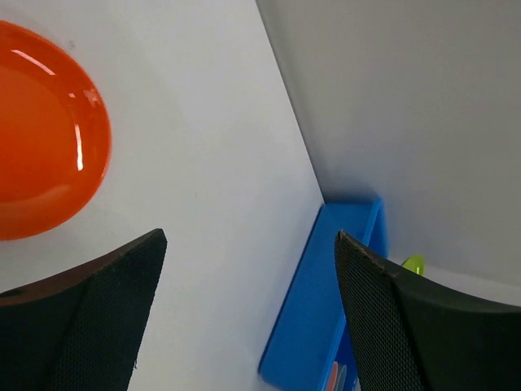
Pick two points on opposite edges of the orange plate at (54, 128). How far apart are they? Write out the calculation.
Real size ≈ 14.0 cm
Opposite edges: (55, 46), (55, 226)
Apparent size = 226 - 46 = 180 px
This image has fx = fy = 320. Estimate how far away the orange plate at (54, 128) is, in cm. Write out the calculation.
Depth = focal length · real size / apparent size = 320 · 14.0 / 180 = 24.9 cm
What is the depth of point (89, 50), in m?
0.276
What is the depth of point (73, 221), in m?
0.285
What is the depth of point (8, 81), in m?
0.224
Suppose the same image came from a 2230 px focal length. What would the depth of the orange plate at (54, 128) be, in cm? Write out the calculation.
Depth = focal length · real size / apparent size = 2230 · 14.0 / 180 = 173.4 cm
